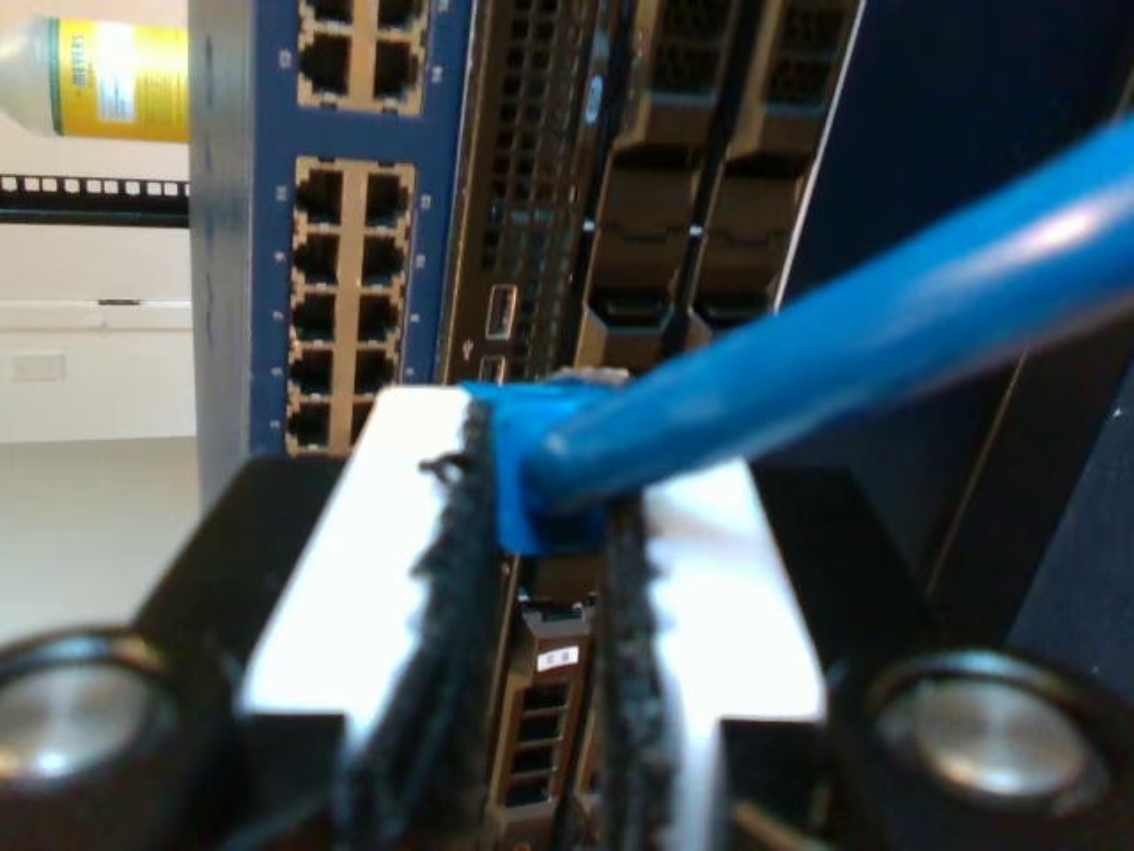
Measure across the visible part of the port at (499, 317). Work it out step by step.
Physical size: about 1.4 cm
Opposite edges: (497, 338), (504, 284)
Size in the image = sqrt((504 - 497)^2 + (338 - 284)^2) = 54 px
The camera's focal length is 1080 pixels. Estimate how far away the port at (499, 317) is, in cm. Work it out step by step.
Depth = focal length * physical size / size in the image = 1080 * 1.4 / 54 = 28.0 cm
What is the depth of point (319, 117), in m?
0.235
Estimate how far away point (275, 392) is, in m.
0.265
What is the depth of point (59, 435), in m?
3.729
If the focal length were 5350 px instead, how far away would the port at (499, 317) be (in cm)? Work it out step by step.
Depth = focal length * physical size / size in the image = 5350 * 1.4 / 54 = 138.7 cm
